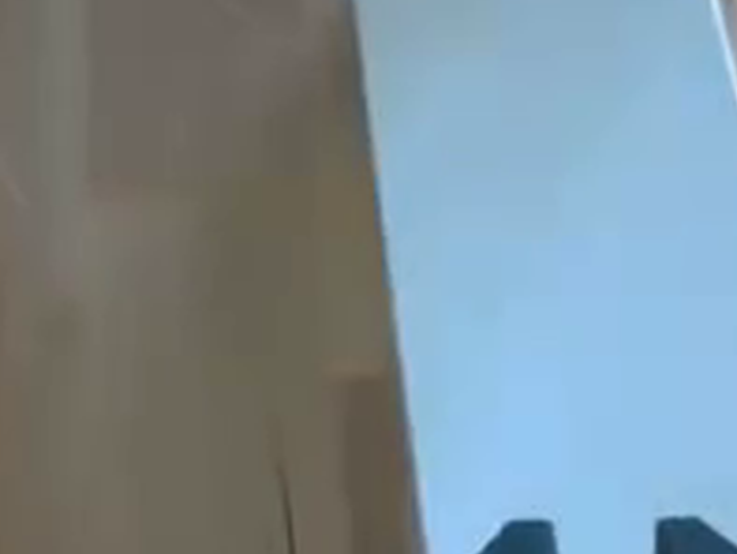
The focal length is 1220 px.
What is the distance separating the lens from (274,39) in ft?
0.783

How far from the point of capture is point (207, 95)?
23.6cm

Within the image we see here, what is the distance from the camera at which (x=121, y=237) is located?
0.226 metres

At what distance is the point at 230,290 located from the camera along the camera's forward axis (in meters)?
0.218

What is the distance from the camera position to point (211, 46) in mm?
240

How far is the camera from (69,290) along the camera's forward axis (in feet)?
0.734

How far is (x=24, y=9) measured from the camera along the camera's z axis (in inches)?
9.93

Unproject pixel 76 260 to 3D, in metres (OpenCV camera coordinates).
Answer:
(-0.051, -0.003, 0.226)

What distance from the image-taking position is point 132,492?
205mm

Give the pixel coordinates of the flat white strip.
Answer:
[559, 260]
